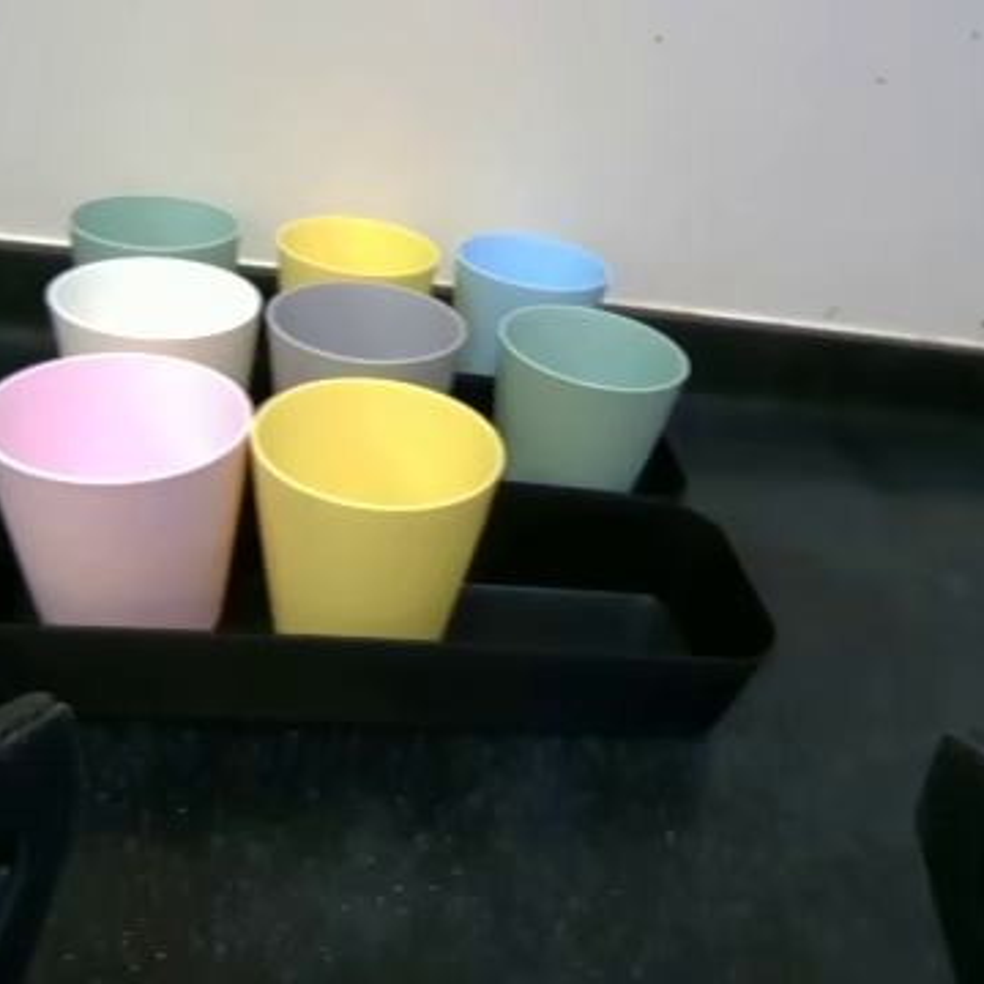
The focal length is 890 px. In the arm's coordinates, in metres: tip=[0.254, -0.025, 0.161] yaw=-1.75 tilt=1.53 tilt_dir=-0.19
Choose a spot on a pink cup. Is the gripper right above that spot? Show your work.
Pink cup: at (110, 433)
Spot straight below the gripper: below the picture
Error right in the picture ≈ -0.113 m
Error up in the picture ≈ 0.182 m
Picture right, in the arm's axes = (cos(yaw), sin(yaw)) = (cos(-1.75), sin(-1.75)) = (-0.178, -0.984)
Picture up, in the arm's axes = (-sin(yaw), cos(yaw)) = (0.984, -0.178)
Move = error right × picture right + error up × picture up = -0.113 × (-0.178, -0.984) + 0.182 × (0.984, -0.178) = (0.199, 0.079) m
Goal = tip + move = (0.254, -0.025) + (0.199, 0.079) = (0.453, 0.054) m
Length of the move = √(0.199² + 0.079²) = 0.214 m
Lined up (within 0.02 m)? 0.214 ≥ 0.02, so no
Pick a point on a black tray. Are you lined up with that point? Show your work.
Black tray: at (632, 586)
Spot straight below the gripper: below the picture
Error right in the picture ≈ 0.074 m
Error up in the picture ≈ 0.221 m
Picture right, in the arm's axes = (cos(yaw), sin(yaw)) = (cos(-1.75), sin(-1.75)) = (-0.178, -0.984)
Picture up, in the arm's axes = (-sin(yaw), cos(yaw)) = (0.984, -0.178)
Move = error right × picture right + error up × picture up = 0.074 × (-0.178, -0.984) + 0.221 × (0.984, -0.178) = (0.204, -0.112) m
Goal = tip + move = (0.254, -0.025) + (0.204, -0.112) = (0.458, -0.137) m
Length of the move = √(0.204² + (-0.112)²) = 0.233 m
Lined up (within 0.02 m)? 0.233 ≥ 0.02, so no
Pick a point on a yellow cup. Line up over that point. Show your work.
Yellow cup: at (378, 455)
Spot straight below the gripper: below the picture
Error right in the picture ≈ -0.028 m
Error up in the picture ≈ 0.196 m
Picture right, in the arm's axes = (cos(yaw), sin(yaw)) = (cos(-1.75), sin(-1.75)) = (-0.178, -0.984)
Picture up, in the arm's axes = (-sin(yaw), cos(yaw)) = (0.984, -0.178)
Move = error right × picture right + error up × picture up = -0.028 × (-0.178, -0.984) + 0.196 × (0.984, -0.178) = (0.198, -0.007) m
Goal = tip + move = (0.254, -0.025) + (0.198, -0.007) = (0.452, -0.032) m
Length of the move = √(0.198² + (-0.007)²) = 0.198 m
Already lined up (within 0.02 m)? 0.198 ≥ 0.02, so no
